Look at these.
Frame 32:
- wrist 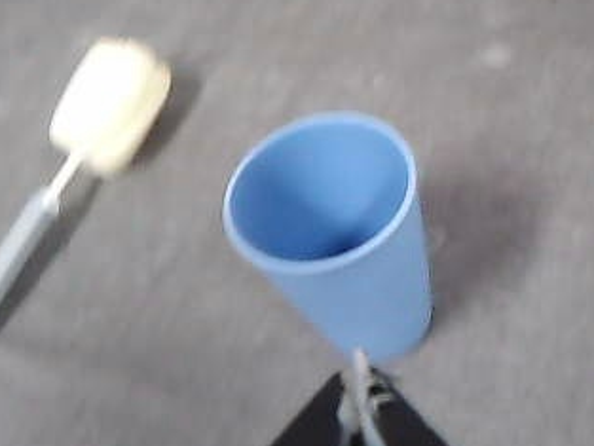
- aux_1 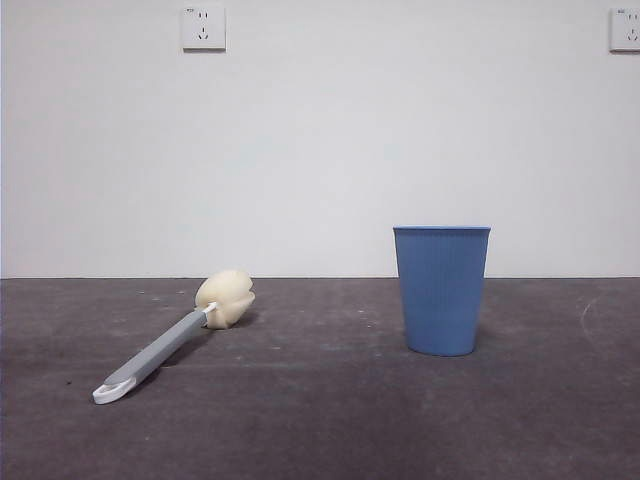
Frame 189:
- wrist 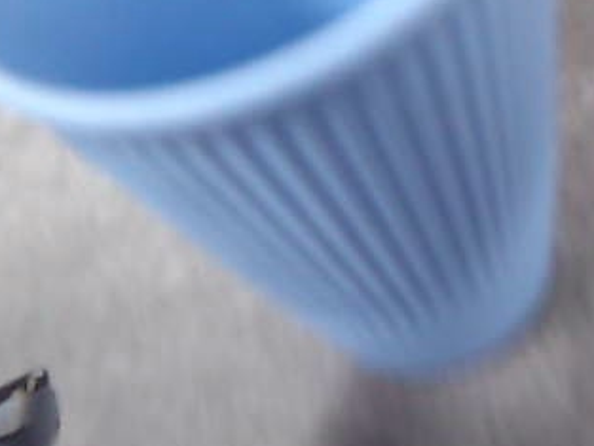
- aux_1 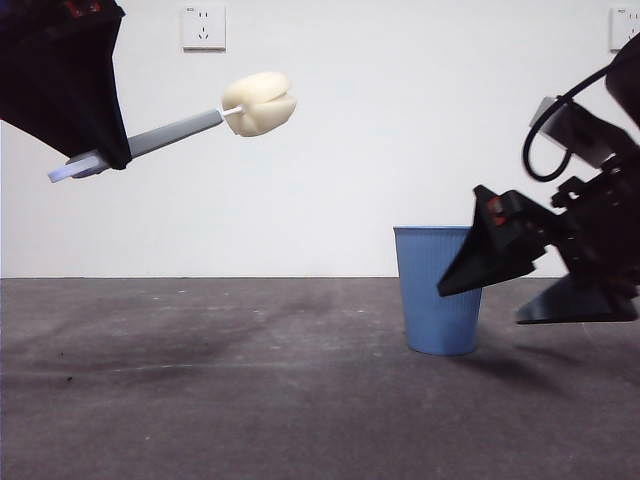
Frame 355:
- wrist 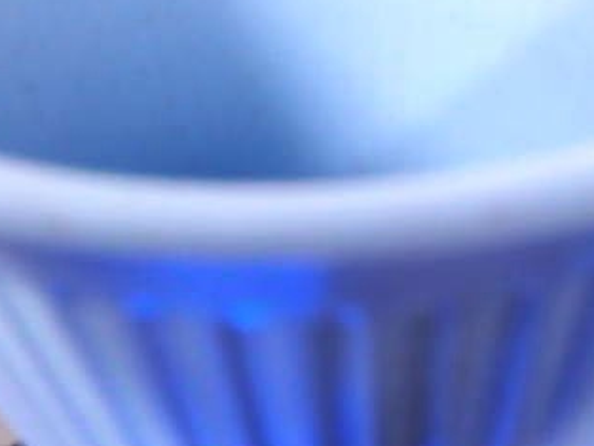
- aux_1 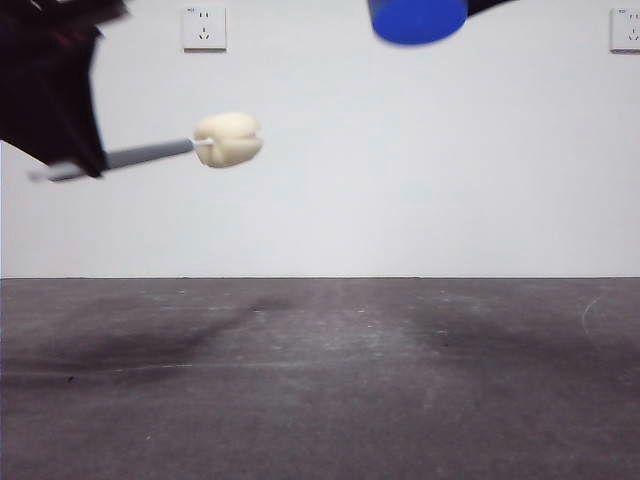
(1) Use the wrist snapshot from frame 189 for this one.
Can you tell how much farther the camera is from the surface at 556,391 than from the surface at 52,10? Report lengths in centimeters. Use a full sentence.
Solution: Relative to the camera, the surface at 556,391 is deeper than the surface at 52,10 by 4.4 cm.
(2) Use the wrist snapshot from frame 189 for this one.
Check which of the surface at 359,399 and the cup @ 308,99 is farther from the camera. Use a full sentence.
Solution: Of the surface at 359,399 and the cup @ 308,99, the more distant from the viewpoint is the surface at 359,399.
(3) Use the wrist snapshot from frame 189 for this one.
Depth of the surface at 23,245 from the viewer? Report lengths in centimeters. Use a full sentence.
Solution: Measured from the camera, the surface at 23,245 is 23.8 cm away.
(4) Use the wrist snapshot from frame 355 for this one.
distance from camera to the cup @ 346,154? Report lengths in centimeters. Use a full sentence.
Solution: The depth of the cup @ 346,154 is 12.8 cm.
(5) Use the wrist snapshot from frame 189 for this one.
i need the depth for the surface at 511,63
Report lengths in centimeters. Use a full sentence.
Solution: Relative to the camera, the surface at 511,63 sits at a depth of 9.3 cm.
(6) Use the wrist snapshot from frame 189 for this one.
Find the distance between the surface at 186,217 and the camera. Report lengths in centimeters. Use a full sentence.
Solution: The surface at 186,217 appears at a camera distance of 10.6 cm.
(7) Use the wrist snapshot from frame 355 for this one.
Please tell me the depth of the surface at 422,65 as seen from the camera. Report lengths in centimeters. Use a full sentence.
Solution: The camera is separated from the surface at 422,65 by 11.9 cm.
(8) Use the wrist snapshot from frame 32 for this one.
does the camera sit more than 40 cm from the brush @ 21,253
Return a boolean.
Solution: true
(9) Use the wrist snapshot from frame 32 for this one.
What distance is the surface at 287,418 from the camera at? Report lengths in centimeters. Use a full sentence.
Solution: The depth at the surface at 287,418 is 41.6 cm.
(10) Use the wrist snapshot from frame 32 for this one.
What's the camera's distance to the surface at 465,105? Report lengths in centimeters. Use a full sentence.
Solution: The estimated depth of the surface at 465,105 from the camera is 49.5 cm.
